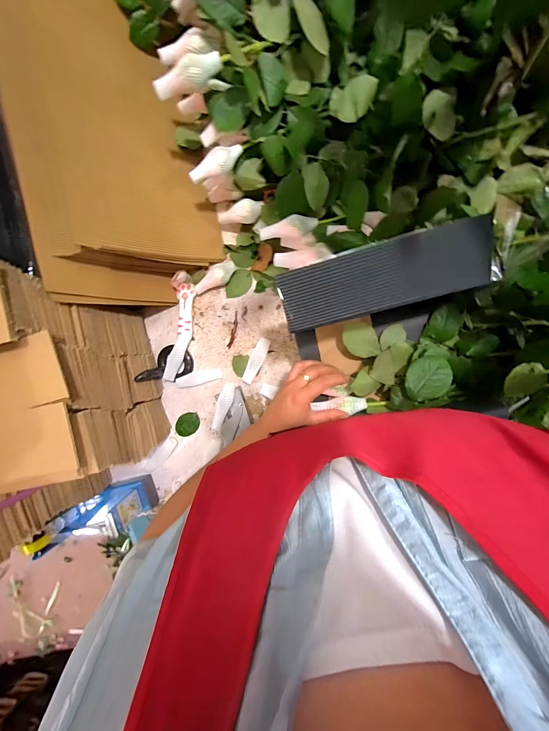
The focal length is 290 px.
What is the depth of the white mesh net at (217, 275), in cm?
51.8
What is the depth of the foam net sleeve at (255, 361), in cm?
53.0
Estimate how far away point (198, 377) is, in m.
0.540
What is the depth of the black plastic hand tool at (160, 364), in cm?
51.6
